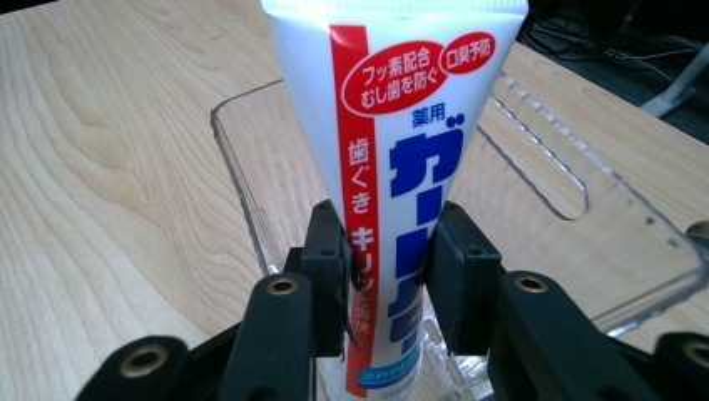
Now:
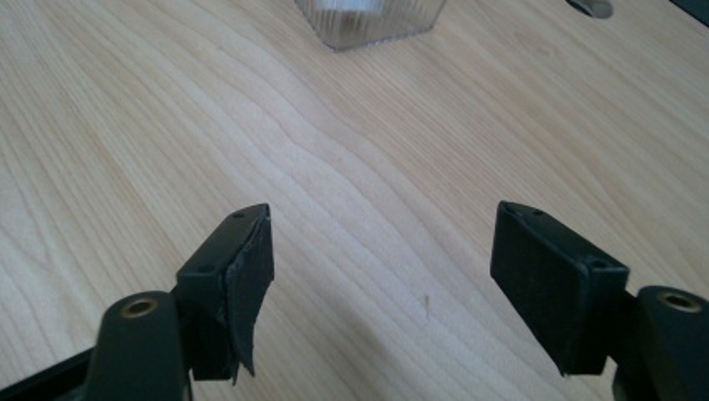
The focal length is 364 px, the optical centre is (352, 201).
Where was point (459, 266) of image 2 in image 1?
out of view
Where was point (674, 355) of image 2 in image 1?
on the gripper
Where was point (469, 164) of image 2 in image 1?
out of view
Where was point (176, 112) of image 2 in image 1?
out of view
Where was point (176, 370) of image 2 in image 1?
on the gripper
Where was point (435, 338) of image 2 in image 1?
out of view
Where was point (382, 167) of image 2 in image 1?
out of view
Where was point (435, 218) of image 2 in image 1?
out of view
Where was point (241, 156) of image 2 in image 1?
out of view
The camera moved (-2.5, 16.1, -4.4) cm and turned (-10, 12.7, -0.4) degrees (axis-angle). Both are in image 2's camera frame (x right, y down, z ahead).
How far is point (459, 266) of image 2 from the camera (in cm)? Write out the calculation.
Match in image 1: out of view, so can't triangulate
Depth by eye ≈ 16.7 cm
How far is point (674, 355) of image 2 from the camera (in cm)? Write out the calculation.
Match in image 1: it moves with the camera, so can't triangulate
Depth by eye ≈ 5.2 cm
